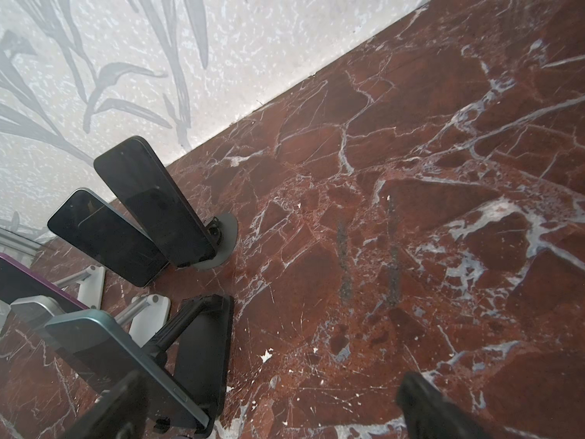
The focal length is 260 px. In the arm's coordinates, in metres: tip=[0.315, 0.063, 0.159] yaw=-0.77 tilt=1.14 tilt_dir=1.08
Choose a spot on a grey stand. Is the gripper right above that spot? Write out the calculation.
Grey stand: at (227, 219)
Going straight down, the gripper lands at: (365, 404)
Offset right in the image ≈ -0.151 m
Offset up in the image ≈ 0.219 m
Image right, in the arm's axes = (cos(yaw), sin(yaw)) = (cos(-0.77), sin(-0.77)) = (0.718, -0.696)
Image up, in the arm's axes = (-sin(yaw), cos(yaw)) = (0.696, 0.718)
Move = offset right × image right + offset up × image up = -0.151 × (0.718, -0.696) + 0.219 × (0.696, 0.718) = (0.044, 0.262) m
Target = tip + move = (0.315, 0.063) + (0.044, 0.262) = (0.359, 0.325) m
Distance to move = √(0.044² + 0.262²) = 0.266 m
Lined up (within 0.02 m)? 0.266 ≥ 0.02, so no
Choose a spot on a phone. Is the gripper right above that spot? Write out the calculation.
Phone: at (87, 223)
Going straight down, the gripper lands at: (365, 404)
Offset right in the image ≈ -0.290 m
Offset up in the image ≈ 0.194 m
Image right, in the arm's axes = (cos(yaw), sin(yaw)) = (cos(-0.77), sin(-0.77)) = (0.718, -0.696)
Image up, in the arm's axes = (-sin(yaw), cos(yaw)) = (0.696, 0.718)
Move = offset right × image right + offset up × image up = -0.290 × (0.718, -0.696) + 0.194 × (0.696, 0.718) = (-0.073, 0.341) m
Target = tip + move = (0.315, 0.063) + (-0.073, 0.341) = (0.242, 0.404) m
Distance to move = √((-0.073)² + 0.341²) = 0.349 m
Lined up (within 0.02 m)? 0.349 ≥ 0.02, so no
